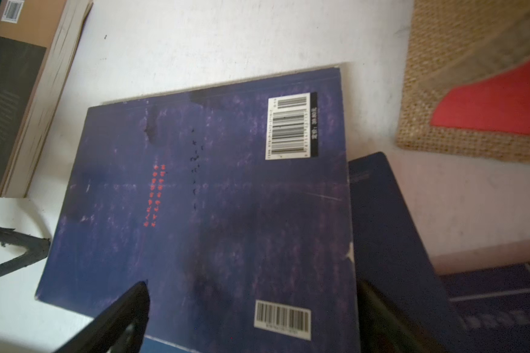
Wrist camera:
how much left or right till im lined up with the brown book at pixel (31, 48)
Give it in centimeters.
Something like 23.2 centimeters left.
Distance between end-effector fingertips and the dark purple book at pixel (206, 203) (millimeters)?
The dark purple book at pixel (206, 203) is 50 millimeters away.
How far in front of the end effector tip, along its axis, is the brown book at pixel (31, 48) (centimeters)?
About 18.6 centimeters.
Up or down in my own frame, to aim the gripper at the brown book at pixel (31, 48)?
For pointing at the brown book at pixel (31, 48), the required vertical shift in the gripper's frame is up.
